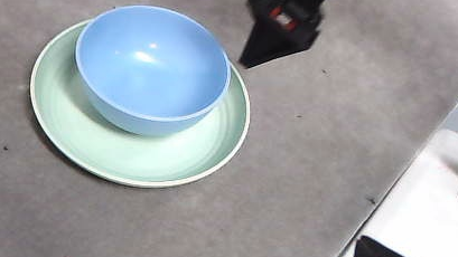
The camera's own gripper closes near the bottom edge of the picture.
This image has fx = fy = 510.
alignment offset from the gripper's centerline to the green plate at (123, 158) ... left by 39 millimeters and down by 102 millimeters
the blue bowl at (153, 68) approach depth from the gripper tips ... 380 millimeters
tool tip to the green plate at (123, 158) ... 313 millimeters
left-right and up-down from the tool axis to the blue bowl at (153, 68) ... left by 15 millimeters and down by 45 millimeters
